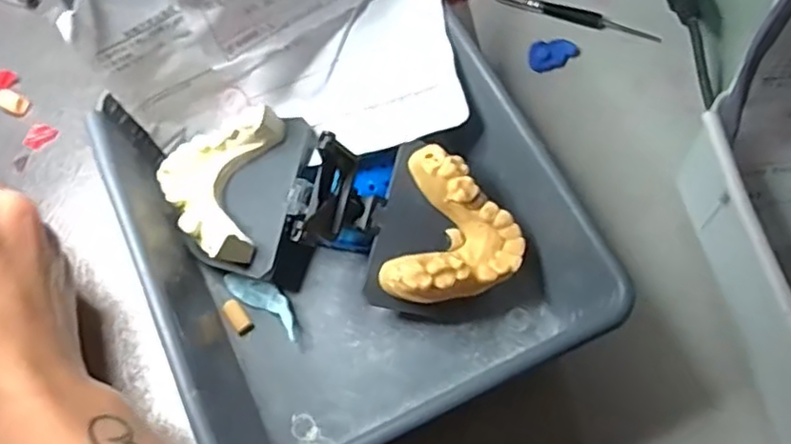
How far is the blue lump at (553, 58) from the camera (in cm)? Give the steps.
Opposite edges: (527, 58), (580, 53)
Physical size ~ 2.8 cm
Size in pixels = sqrt((580 - 527)**2 + (58 - 53)**2) = 53 px
Focal length ~ 660 px
Depth = focal length * physical size / size in pixels = 660 * 2.8 / 53 = 34.9 cm
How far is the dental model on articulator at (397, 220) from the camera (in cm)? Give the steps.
Opposite edges: (157, 171), (541, 262)
Physical size ~ 17.1 cm
Size in pixels = sqrt((541 - 157)**2 + (262 - 171)**2) = 395 px
Depth = focal length * physical size / size in pixels = 660 * 17.1 / 395 = 28.6 cm
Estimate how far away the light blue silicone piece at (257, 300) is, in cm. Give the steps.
Opposite edges: (224, 275), (299, 332)
Physical size ~ 4.1 cm
Size in pixels = sqrt((299 - 224)**2 + (332 - 275)**2) = 94 px
Depth = focal length * physical size / size in pixels = 660 * 4.1 / 94 = 28.8 cm
